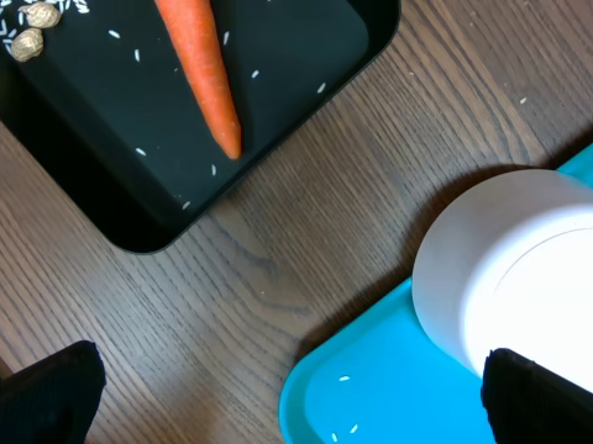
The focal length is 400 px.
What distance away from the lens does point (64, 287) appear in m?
0.258

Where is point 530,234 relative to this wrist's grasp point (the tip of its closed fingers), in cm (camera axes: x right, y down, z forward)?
(9.9, -2.9, 7.2)

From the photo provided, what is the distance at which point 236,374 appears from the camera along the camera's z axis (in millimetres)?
256

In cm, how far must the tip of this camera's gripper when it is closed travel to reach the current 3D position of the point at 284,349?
16.3

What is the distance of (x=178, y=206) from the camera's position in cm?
24.0

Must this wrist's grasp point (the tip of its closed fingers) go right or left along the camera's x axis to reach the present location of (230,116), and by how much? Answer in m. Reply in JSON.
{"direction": "left", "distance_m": 0.034}

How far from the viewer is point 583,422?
0.064 meters

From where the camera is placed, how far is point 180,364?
258 millimetres

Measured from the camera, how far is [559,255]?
6.54 inches

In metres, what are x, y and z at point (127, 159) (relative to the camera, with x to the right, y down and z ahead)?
(-0.101, -0.037, 0.238)

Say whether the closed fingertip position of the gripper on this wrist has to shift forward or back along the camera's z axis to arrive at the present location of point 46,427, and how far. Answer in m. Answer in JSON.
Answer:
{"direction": "back", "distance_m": 0.019}

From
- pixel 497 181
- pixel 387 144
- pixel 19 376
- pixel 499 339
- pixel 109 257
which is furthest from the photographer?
pixel 109 257

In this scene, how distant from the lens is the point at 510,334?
0.572 ft

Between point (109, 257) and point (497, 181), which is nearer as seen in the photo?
point (497, 181)

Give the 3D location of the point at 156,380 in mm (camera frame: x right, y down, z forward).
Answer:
(-92, 104, 261)

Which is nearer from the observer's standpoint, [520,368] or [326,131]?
[520,368]

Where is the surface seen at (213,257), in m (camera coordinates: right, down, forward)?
(-0.051, 0.022, 0.246)

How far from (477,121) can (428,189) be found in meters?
0.046

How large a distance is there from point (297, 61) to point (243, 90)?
0.034 m

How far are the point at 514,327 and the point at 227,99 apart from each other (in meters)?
0.178

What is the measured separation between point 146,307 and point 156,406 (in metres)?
0.069

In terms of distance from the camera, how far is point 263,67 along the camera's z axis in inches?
8.84

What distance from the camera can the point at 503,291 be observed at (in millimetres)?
171

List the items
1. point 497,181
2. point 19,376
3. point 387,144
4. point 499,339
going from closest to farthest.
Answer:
point 19,376, point 499,339, point 497,181, point 387,144

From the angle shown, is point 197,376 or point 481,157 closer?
point 481,157

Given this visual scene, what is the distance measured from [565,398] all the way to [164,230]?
0.705 ft

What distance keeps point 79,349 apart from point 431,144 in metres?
0.200
